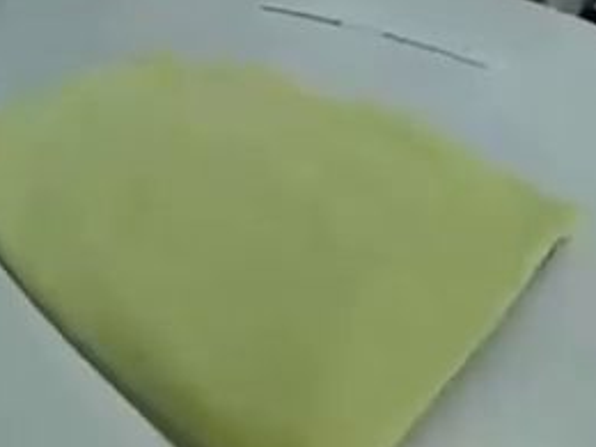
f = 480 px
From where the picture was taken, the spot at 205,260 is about 18.2cm away.
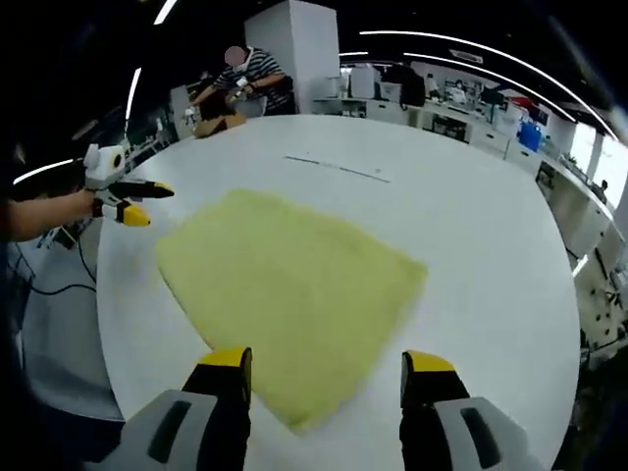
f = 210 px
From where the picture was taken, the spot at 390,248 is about 24.1cm away.
